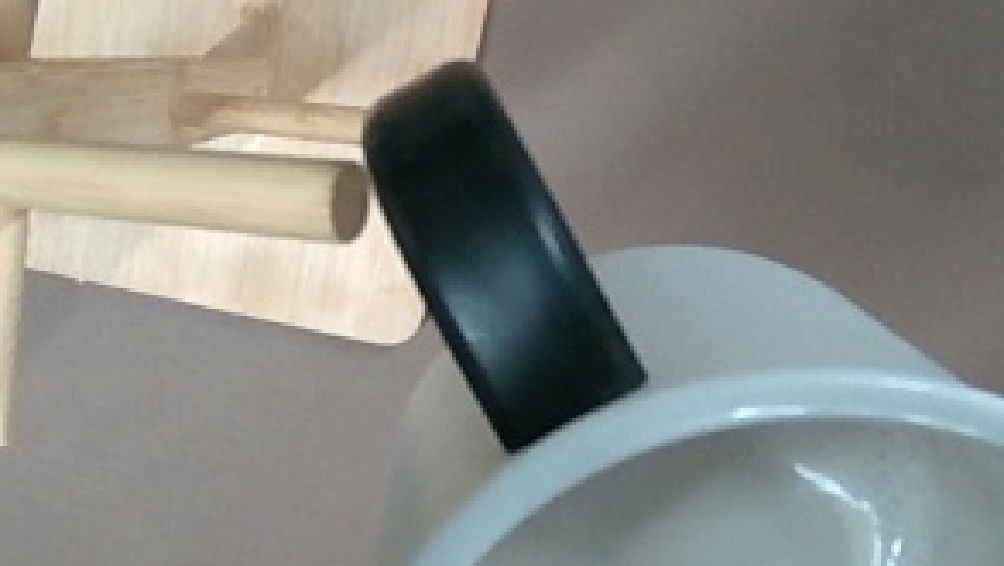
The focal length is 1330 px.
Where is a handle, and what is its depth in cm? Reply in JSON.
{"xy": [543, 351], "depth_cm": 12.5}
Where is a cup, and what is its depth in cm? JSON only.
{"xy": [731, 553], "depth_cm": 20.5}
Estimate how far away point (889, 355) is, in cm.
13.6
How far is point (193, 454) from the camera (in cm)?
51.2
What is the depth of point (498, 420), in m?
0.128
